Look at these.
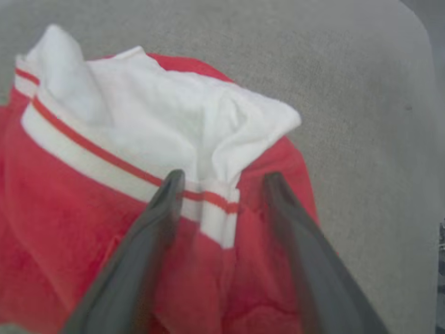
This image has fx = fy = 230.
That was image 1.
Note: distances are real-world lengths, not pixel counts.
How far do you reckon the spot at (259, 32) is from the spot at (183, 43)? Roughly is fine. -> 9 centimetres
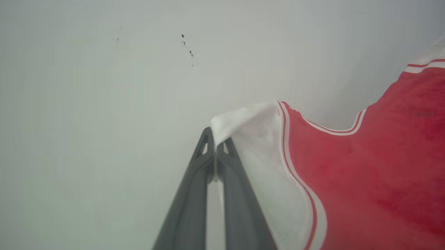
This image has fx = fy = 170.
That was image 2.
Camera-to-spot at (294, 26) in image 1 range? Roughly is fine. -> 27 centimetres
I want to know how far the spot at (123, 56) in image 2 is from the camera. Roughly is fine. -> 30 centimetres
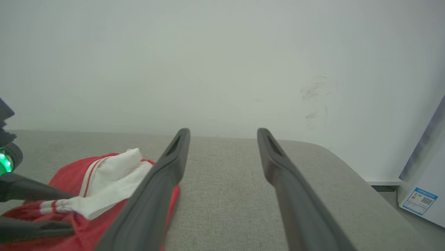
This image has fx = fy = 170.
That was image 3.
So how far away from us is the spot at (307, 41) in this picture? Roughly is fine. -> 54 centimetres
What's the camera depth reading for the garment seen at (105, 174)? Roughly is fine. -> 22 centimetres
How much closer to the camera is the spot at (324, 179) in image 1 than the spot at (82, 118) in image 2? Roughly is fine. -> 7 centimetres
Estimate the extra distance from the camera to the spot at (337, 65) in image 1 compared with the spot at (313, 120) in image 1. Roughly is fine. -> 5 centimetres
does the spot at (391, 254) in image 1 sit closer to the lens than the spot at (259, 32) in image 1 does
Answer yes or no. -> Yes
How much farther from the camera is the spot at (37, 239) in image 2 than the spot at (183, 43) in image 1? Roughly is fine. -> 5 centimetres
